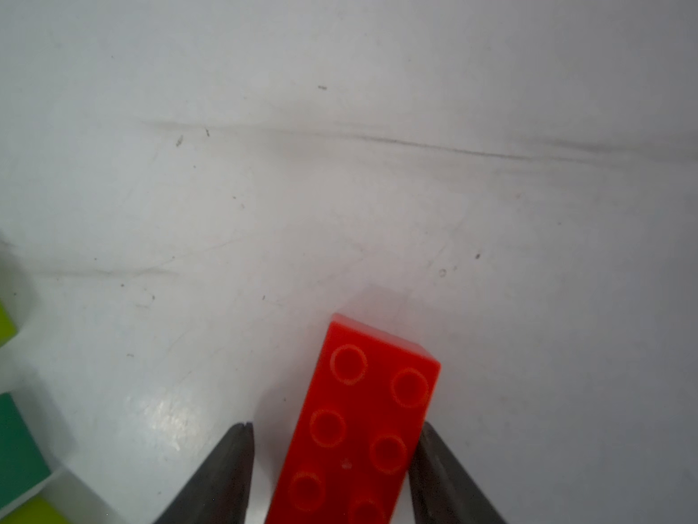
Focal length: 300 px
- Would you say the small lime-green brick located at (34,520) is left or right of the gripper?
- left
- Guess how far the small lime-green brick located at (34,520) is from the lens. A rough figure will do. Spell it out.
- ten centimetres
